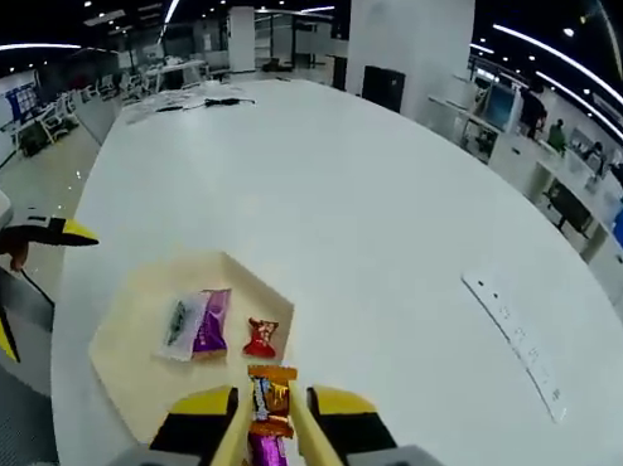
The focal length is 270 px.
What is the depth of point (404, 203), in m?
0.446
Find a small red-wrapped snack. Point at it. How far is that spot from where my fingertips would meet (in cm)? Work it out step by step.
Where the fingertips would meet: pixel (297, 380), depth ≈ 12.8 cm
Small red-wrapped snack: pixel (262, 329), depth ≈ 25.6 cm
Ahead = object depth − fingertip depth = 25.6 − 12.8 = 12.8 cm
Right of the fingertips ≈ -2.3 cm
Down from the fingertips ≈ 0.0 cm
Distance = √(ahead² + right² + down²) = √(12.8² + (-2.3)² + 0.0²) = 13.0 cm
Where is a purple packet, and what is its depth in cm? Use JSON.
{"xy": [209, 344], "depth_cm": 24.7}
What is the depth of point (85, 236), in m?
0.248
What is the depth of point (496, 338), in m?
0.261
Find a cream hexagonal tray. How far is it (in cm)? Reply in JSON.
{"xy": [143, 382], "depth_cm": 23.2}
